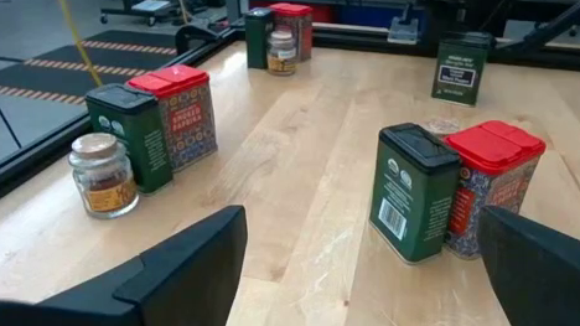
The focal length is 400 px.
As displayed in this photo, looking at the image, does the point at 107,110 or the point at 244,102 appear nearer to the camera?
the point at 107,110

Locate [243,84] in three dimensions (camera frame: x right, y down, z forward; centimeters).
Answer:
(-6.4, -11.0, 57.0)

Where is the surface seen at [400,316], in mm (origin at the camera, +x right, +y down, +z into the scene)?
(68, 94, 241)

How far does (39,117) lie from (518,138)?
106.11 inches

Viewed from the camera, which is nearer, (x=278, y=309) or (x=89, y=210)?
(x=278, y=309)

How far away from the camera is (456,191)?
0.26 meters

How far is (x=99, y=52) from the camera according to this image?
345.1 centimetres

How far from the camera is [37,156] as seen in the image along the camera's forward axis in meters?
0.39

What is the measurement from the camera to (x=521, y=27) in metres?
0.89

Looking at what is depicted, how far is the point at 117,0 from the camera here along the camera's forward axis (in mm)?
4798

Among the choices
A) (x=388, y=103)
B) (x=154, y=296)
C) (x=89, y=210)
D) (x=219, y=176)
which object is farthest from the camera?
(x=388, y=103)

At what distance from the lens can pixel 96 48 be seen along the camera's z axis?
3.52 m

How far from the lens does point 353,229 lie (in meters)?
0.31

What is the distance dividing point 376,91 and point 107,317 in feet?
1.74

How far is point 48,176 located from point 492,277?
39.1 centimetres

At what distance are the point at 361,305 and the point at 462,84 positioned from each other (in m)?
0.36

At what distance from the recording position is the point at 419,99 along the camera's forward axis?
0.52 meters

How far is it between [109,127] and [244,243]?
0.869 feet

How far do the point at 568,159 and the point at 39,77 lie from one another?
131.74 inches

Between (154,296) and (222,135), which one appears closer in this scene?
(154,296)

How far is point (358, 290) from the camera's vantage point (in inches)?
10.20

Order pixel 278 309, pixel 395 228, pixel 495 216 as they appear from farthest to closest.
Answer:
1. pixel 395 228
2. pixel 278 309
3. pixel 495 216

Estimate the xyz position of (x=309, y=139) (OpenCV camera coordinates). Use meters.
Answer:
(0.022, -0.025, 0.434)
